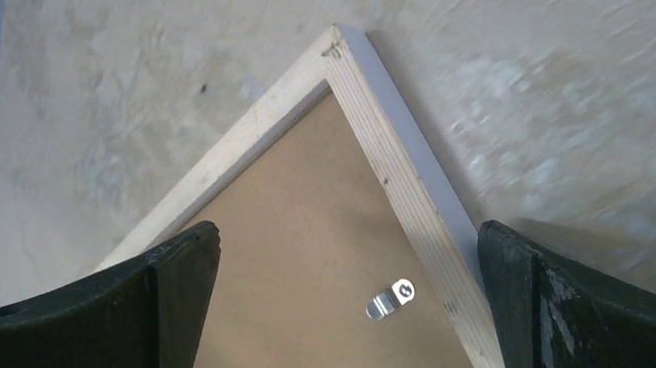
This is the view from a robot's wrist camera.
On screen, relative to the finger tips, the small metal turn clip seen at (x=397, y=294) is lower.
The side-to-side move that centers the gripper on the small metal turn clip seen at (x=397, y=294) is 19 millimetres right.
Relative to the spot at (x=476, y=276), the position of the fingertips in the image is higher.
